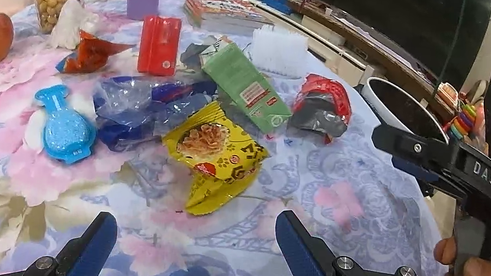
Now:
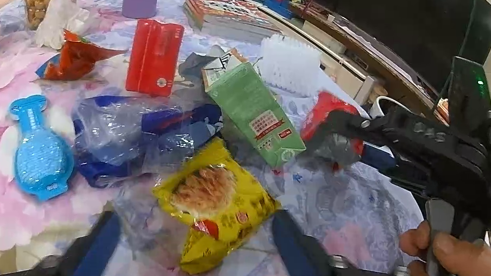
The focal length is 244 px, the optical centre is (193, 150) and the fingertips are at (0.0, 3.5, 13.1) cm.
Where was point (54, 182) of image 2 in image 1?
[79, 148]
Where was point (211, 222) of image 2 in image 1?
[209, 164]
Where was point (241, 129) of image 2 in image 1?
[234, 99]
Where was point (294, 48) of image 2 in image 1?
[282, 35]
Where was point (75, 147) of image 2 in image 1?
[97, 118]
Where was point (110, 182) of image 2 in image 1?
[127, 146]
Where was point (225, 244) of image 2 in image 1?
[221, 182]
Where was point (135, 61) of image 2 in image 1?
[143, 48]
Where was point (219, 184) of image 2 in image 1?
[216, 136]
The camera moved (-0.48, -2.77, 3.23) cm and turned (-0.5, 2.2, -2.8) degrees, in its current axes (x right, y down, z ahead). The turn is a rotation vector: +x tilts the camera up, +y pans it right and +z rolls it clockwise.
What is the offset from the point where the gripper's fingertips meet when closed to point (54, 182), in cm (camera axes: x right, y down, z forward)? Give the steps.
In image 1: (79, 148)
Lens distortion: too large to triangulate
Depth by eye ≈ 13.6 cm
Right of the camera ≈ -8.9 cm
Down from the camera ≈ 2.0 cm
From the fingertips = (right, down, depth) − fingertips = (-8.9, 2.0, 13.6) − (0.0, 3.5, 13.1) = (-8.9, -1.5, 0.5) cm
If I closed now, would that point be between the fingertips? no
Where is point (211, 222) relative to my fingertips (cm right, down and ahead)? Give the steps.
In image 1: (209, 164)
Lens distortion: small
Without the rotation = (209, 164) rotated by (0.5, -2.2, 2.8) degrees = (199, 162)
Parallax in y = 162 − 222 = -60 px
Pixels from centre = 162 − 150 = 12 px
Depth = (focal length × move down − pixels from centre × move ahead) / parallax = (244 × (-2.77) − 12 × 3.23) / (-60) = (-675.88 − 38.76) / (-60) = -714.64 / (-60) = 11.9 cm
Right of the camera ≈ 0.9 cm
Down from the camera ≈ 3.7 cm
From the fingertips = (right, down, depth) − fingertips = (0.9, 3.7, 11.9) − (0.0, 3.5, 13.1) = (0.9, 0.2, -1.2) cm
If I closed now, would that point be between the fingertips? yes
